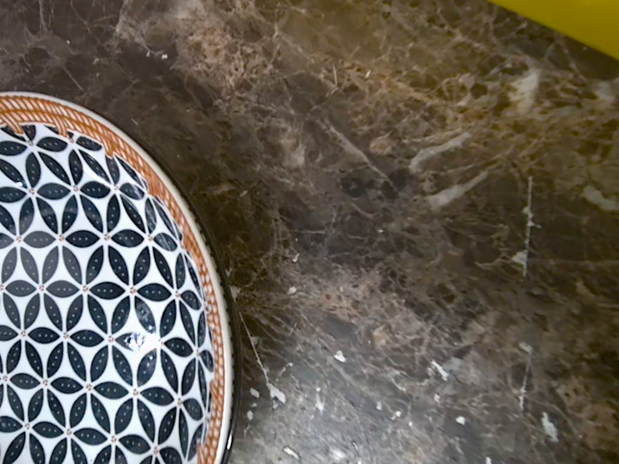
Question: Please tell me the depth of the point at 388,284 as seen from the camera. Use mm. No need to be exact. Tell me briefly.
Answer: Roughly 177 mm from the viewpoint.

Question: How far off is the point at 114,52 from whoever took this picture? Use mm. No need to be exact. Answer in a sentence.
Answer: I'd say 201 mm.

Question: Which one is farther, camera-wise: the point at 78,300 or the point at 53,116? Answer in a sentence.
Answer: The point at 78,300 is further.

